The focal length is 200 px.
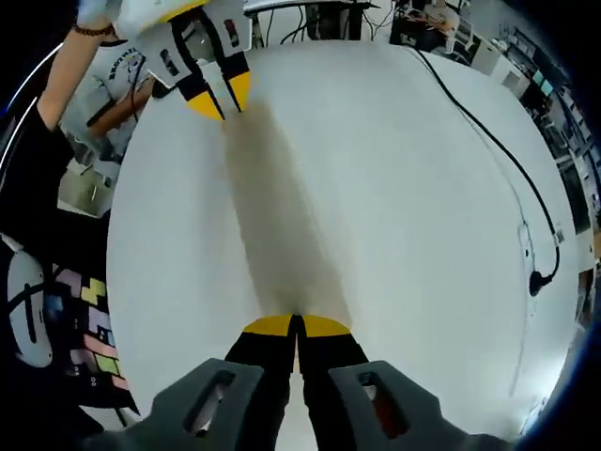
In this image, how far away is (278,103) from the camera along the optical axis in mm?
216

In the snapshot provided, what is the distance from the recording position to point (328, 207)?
0.563 feet

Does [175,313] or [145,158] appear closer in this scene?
[175,313]

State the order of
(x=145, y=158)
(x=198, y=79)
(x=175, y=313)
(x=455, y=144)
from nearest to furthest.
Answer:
(x=198, y=79)
(x=175, y=313)
(x=455, y=144)
(x=145, y=158)

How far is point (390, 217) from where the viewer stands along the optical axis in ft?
0.539

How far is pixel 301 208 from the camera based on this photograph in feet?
0.566

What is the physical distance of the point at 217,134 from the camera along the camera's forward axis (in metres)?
0.209

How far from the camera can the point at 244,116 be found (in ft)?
0.700

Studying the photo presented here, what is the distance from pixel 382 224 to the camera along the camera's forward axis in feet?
0.535

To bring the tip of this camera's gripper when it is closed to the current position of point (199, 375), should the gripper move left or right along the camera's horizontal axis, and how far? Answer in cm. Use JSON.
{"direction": "left", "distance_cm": 4.4}

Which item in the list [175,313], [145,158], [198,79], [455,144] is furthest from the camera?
[145,158]

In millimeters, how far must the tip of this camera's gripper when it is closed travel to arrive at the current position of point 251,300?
57

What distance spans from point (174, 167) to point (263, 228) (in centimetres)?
14.5

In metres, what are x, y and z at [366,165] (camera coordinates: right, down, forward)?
(0.068, -0.058, 0.180)

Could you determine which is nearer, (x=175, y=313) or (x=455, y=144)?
(x=175, y=313)

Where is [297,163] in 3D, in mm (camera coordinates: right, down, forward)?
(-1, -59, 187)

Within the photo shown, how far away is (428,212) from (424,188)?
0.027 metres

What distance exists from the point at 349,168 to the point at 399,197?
0.182 feet

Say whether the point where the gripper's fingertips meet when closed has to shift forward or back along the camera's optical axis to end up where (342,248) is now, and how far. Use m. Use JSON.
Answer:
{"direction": "forward", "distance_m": 0.033}

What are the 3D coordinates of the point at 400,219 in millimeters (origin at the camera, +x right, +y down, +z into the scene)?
(93, -5, 163)

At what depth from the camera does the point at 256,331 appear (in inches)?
3.35

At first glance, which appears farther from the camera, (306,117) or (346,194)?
(306,117)

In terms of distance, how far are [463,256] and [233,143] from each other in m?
0.276

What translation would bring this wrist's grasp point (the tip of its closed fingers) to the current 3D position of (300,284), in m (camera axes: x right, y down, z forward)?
(-0.009, -0.008, 0.026)

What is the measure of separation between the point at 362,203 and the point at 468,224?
128 mm

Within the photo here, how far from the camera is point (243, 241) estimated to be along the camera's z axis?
0.169 metres

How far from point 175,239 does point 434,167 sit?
0.289 m
